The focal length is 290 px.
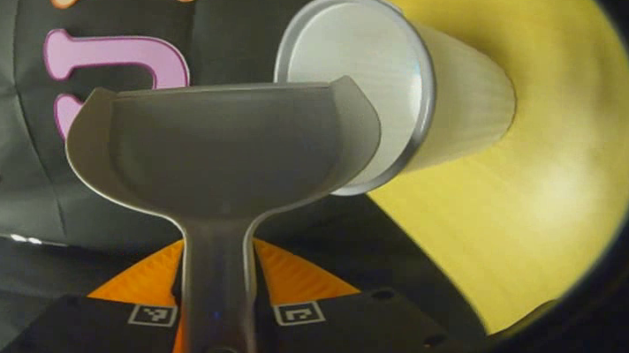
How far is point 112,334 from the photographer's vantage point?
0.161ft

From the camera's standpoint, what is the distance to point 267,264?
0.367 feet

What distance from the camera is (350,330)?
0.07 m

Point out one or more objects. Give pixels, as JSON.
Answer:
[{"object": "white ribbed garbage bin", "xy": [457, 100]}, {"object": "grey dustpan", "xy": [223, 144]}]

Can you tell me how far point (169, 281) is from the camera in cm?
8.8
